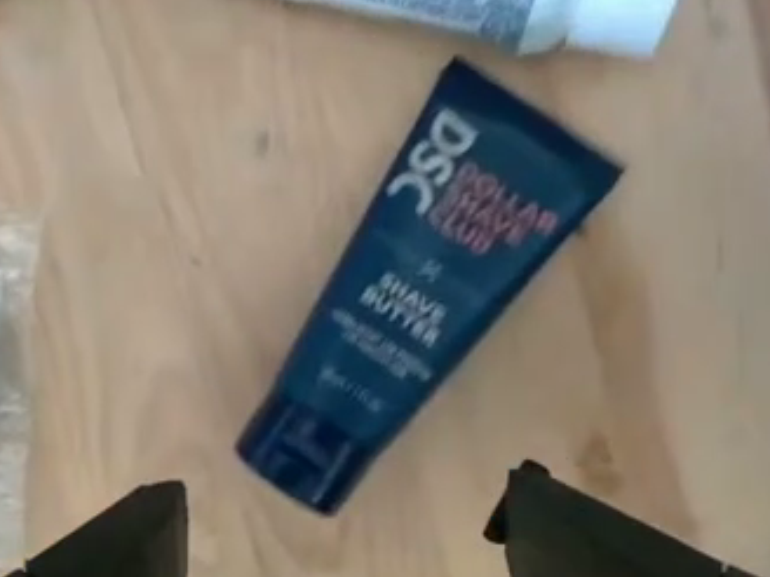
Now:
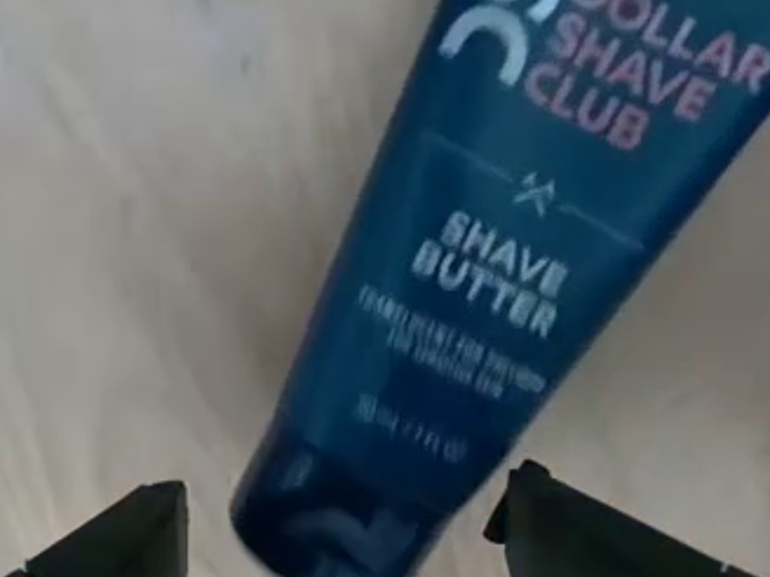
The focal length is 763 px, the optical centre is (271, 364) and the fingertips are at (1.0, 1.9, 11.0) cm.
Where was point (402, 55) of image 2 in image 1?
[367, 194]
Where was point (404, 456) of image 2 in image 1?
[347, 404]
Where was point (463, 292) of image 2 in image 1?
[387, 315]
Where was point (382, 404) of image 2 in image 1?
[336, 372]
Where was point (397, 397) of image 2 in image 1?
[346, 368]
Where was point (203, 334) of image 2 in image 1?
[227, 347]
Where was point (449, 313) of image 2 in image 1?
[379, 326]
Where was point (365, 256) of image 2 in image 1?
[334, 295]
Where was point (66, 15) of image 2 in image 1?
[180, 151]
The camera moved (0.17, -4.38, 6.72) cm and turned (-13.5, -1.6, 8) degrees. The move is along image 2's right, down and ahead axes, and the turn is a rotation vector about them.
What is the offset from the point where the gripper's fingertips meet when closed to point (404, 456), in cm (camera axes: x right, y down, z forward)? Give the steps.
Same point in image 1: (347, 404)
Lens distortion: small
Without the rotation = (347, 404) rotated by (13.5, 1.6, -8) degrees = (362, 210)
Disparity in y = 210 - 456 = -246 px
Pixels from centre = 210 - 364 = -154 px
Depth = (focal length · move down - pixels from centre · move ahead) / disparity = (763 · (-4.38) - (-154) · 6.72) / (-246) = (-3341.94 - (-1034.88)) / (-246) = -2307.06 / (-246) = 9.4 cm
Right of the camera = (x - centre x) · depth / focal length = (404 - 271) · 9.4 / 763 = 1.6 cm
Down from the camera = (y - centre y) · depth / focal length = (456 - 364) · 9.4 / 763 = 1.1 cm
Offset = (right, down, depth) - fingertips = (1.6, 1.1, 9.4) - (1.0, 1.9, 11.0) = (0.6, -0.8, -1.6) cm
Would the fingertips close on that exact spot? maybe
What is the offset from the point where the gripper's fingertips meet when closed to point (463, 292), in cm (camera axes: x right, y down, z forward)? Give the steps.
Same point in image 1: (387, 315)
Lens distortion: small
Without the rotation = (387, 315) rotated by (13.5, 1.6, -8) degrees = (394, 110)
Disparity in y = 110 - 292 = -182 px
Pixels from centre = 110 - 364 = -254 px
Depth = (focal length · move down - pixels from centre · move ahead) / disparity = (763 · (-4.38) - (-254) · 6.72) / (-182) = (-3341.94 - (-1706.88)) / (-182) = -1635.06 / (-182) = 9.0 cm
Right of the camera = (x - centre x) · depth / focal length = (463 - 271) · 9.0 / 763 = 2.3 cm
Down from the camera = (y - centre y) · depth / focal length = (292 - 364) · 9.0 / 763 = -0.8 cm
Offset = (right, down, depth) - fingertips = (2.3, -0.8, 9.0) - (1.0, 1.9, 11.0) = (1.3, -2.7, -2.0) cm
Would the fingertips close on that exact spot? no
